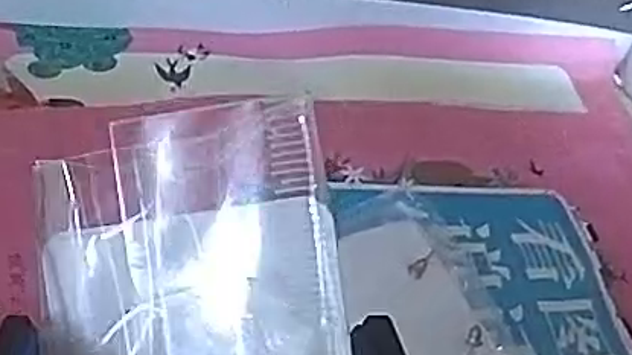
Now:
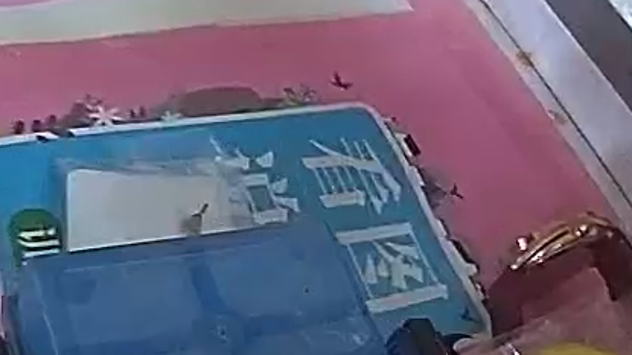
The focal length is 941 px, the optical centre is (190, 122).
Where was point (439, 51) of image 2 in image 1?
[609, 151]
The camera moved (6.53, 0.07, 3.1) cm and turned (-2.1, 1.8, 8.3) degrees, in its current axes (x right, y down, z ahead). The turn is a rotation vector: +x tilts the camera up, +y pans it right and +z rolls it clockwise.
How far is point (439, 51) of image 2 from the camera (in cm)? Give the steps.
Same point in image 1: (609, 151)
Lens distortion: too large to triangulate
Depth by eye ≈ 31.3 cm
